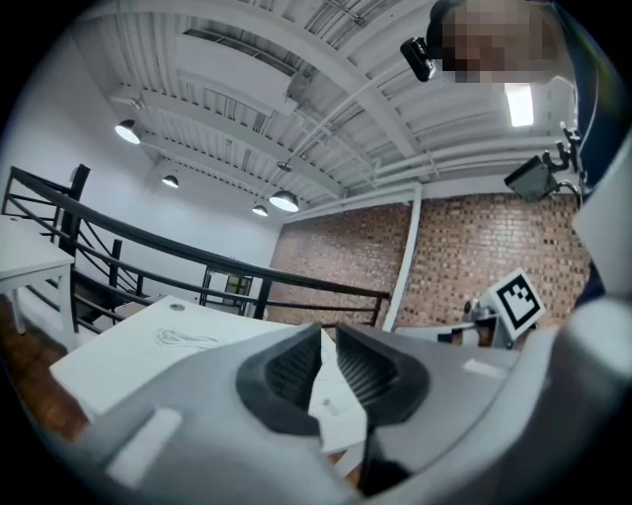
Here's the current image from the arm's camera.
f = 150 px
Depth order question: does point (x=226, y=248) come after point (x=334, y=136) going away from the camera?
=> yep
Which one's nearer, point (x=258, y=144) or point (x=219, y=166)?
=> point (x=258, y=144)
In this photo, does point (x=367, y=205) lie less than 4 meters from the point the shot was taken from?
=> yep
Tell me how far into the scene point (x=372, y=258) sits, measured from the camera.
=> about 2.17 meters
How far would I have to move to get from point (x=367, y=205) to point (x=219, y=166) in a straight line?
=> about 3.77 meters
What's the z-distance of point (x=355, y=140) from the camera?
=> about 1.80 meters
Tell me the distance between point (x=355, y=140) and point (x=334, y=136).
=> about 0.41 meters
